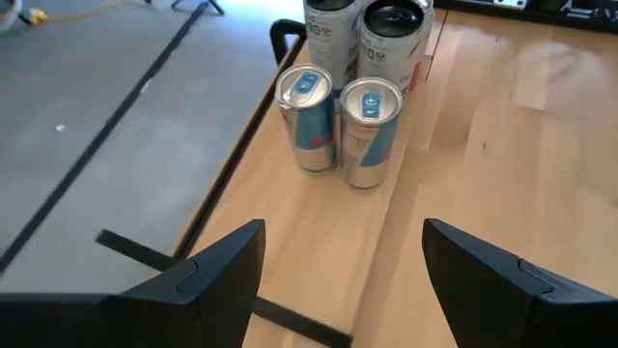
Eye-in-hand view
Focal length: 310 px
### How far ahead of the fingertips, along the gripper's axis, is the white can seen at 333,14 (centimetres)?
24.0cm.

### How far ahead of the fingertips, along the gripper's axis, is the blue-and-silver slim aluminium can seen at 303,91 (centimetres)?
19.6cm.

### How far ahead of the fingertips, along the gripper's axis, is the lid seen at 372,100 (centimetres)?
18.0cm.

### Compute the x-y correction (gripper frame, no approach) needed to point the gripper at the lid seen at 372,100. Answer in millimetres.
Right 41mm, up 26mm.

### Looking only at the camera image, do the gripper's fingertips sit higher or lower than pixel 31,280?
Higher.

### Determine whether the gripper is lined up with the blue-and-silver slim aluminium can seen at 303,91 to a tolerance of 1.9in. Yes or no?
Yes.

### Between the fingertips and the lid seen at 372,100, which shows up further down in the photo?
The fingertips.

